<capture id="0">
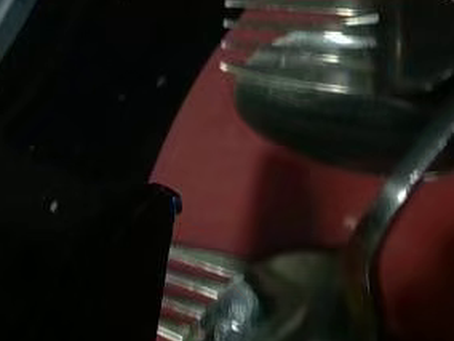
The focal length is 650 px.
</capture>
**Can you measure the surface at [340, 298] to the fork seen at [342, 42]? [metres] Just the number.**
0.054

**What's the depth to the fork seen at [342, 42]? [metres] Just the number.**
0.135

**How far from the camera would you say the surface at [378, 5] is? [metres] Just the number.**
0.132

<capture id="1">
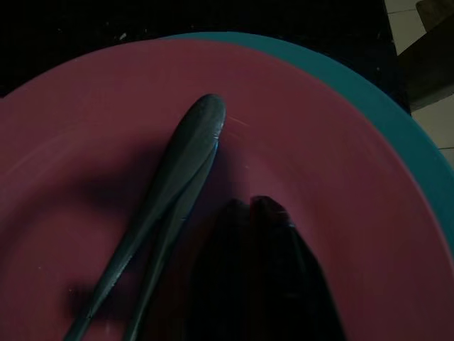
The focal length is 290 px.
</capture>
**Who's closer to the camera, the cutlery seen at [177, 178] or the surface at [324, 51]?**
cutlery seen at [177, 178]

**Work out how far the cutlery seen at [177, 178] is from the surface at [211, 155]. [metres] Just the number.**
0.015

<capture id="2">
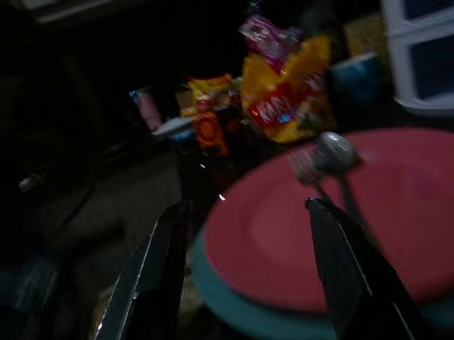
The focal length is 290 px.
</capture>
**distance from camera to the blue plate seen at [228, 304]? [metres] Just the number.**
0.181

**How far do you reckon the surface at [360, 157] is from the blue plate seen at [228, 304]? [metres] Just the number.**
0.192

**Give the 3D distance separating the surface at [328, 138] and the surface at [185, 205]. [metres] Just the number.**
0.235

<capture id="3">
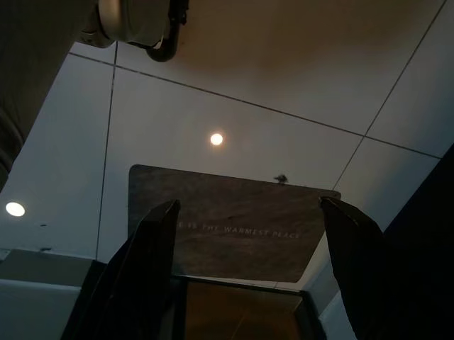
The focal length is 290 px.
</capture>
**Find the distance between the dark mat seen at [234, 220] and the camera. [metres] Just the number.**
0.800

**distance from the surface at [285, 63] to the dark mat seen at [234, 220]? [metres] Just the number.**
0.433

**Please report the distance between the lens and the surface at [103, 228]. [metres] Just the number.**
0.802

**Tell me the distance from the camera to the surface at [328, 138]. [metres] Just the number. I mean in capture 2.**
0.299

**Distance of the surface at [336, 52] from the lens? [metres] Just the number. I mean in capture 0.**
0.135

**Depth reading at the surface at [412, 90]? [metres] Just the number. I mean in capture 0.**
0.120

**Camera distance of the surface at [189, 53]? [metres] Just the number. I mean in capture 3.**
0.572

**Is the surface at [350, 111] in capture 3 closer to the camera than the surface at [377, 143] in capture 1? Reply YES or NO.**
NO

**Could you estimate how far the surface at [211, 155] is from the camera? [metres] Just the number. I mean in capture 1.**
0.110

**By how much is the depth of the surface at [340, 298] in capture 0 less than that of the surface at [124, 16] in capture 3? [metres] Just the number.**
0.134

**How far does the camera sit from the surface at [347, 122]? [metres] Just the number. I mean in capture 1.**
0.101

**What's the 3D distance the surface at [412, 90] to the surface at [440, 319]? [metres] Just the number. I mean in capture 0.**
0.045

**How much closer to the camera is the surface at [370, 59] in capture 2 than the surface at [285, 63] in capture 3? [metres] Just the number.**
0.096

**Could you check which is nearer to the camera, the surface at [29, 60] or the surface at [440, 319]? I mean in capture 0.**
surface at [440, 319]

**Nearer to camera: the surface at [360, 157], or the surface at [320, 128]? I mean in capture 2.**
surface at [360, 157]

